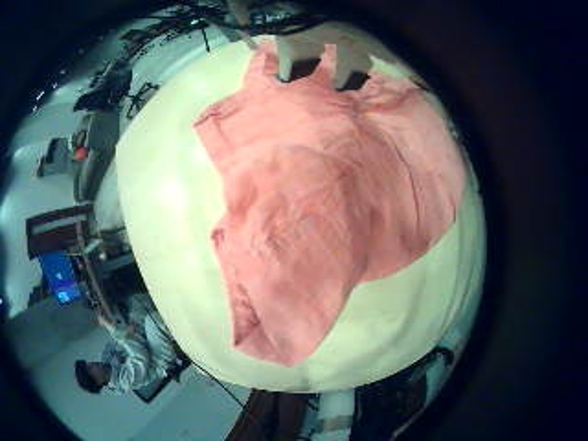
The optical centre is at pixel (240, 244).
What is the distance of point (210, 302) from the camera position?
21.6 centimetres

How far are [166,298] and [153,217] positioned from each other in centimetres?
17.8

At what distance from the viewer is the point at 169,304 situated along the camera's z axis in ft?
0.90

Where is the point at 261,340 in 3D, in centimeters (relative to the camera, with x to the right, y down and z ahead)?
(1.6, 7.2, 8.9)

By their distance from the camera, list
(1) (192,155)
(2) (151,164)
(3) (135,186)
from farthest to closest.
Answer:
(3) (135,186), (2) (151,164), (1) (192,155)

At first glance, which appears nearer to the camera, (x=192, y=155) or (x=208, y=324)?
(x=192, y=155)

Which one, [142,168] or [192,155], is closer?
[192,155]

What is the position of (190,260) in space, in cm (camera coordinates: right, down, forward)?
(-7.9, 2.5, 21.0)

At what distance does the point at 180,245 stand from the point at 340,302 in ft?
0.70

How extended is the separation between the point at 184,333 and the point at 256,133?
1.328 feet

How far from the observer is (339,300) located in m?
0.07

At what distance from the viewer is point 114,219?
1867 mm

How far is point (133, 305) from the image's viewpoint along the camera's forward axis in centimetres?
82.9

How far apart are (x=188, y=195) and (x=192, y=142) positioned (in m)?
0.08

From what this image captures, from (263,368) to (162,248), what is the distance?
0.31 m

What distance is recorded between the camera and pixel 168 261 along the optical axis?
0.23 meters

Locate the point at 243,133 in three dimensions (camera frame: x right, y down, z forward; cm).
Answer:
(0.3, -11.3, 11.5)

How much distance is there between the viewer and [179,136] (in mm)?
164

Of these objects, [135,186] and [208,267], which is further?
[135,186]

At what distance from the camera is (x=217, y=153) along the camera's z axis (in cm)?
12.8

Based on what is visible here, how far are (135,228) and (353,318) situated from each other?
0.43 metres

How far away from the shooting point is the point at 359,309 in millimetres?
127

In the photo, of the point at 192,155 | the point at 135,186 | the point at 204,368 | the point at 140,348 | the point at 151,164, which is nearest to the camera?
the point at 192,155
